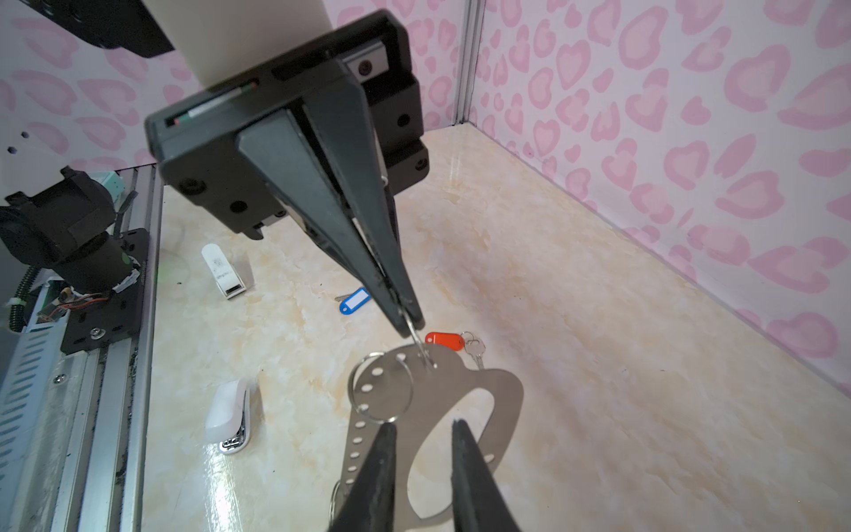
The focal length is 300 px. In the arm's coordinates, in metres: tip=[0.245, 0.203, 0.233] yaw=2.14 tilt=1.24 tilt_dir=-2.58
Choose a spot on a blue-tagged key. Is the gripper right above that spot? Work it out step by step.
Blue-tagged key: at (350, 305)
Where the gripper would land: (411, 526)
Offset right in the picture ≈ -0.086 m
Offset up in the picture ≈ 0.218 m
Picture right, in the arm's axes = (cos(yaw), sin(yaw)) = (cos(2.14), sin(2.14)) = (-0.539, 0.842)
Picture up, in the arm's axes = (-sin(yaw), cos(yaw)) = (-0.842, -0.539)
Move = offset right · picture right + offset up · picture up = -0.086 · (-0.539, 0.842) + 0.218 · (-0.842, -0.539) = (-0.137, -0.190) m
Goal = tip + move = (0.245, 0.203) + (-0.137, -0.190) = (0.108, 0.013) m
Distance to move = √((-0.137)² + (-0.190)²) = 0.234 m
Lined up (within 0.02 m)? 0.234 ≥ 0.02, so no
